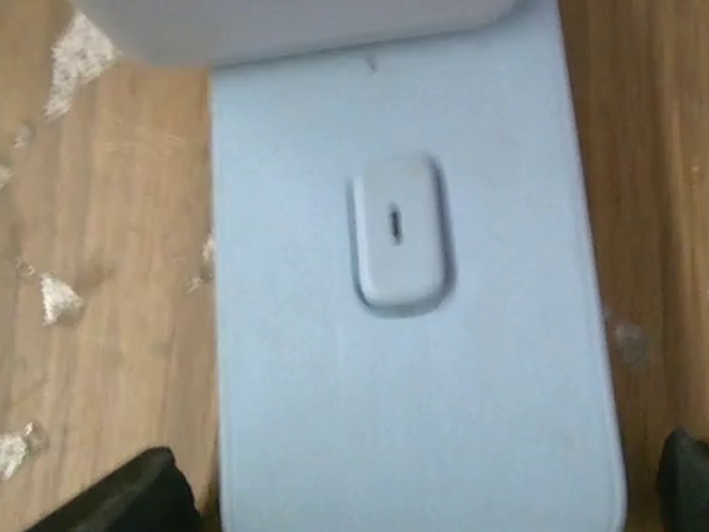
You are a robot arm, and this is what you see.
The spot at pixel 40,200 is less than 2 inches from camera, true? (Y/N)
N
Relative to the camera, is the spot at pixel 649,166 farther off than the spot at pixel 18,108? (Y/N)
N
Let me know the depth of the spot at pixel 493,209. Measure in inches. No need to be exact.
approx. 3 inches
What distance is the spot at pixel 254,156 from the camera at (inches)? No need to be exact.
approx. 3 inches
